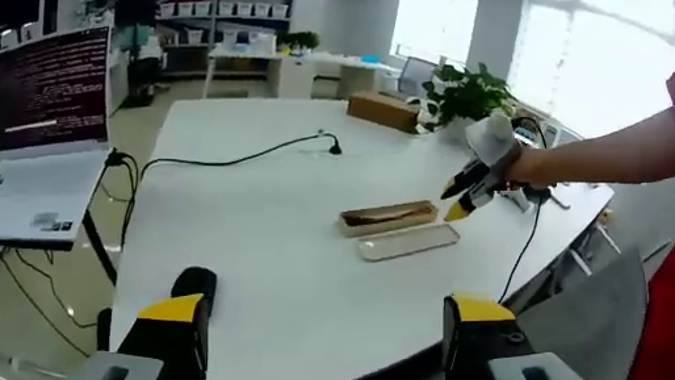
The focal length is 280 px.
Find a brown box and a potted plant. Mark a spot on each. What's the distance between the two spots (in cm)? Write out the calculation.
Brown box: pixel (374, 107), depth ≈ 116.1 cm
Potted plant: pixel (461, 97), depth ≈ 108.5 cm
Difference across the image ≈ 37.6 cm
Depth difference = 116.1 - 108.5 = 7.6 cm
Straight-line distance = sqrt(difference across the image^2 + depth difference^2) = sqrt(37.6^2 + 7.6^2) = 38.4 cm
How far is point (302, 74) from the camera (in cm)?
317.3
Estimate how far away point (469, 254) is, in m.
0.52
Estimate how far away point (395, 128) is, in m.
1.16
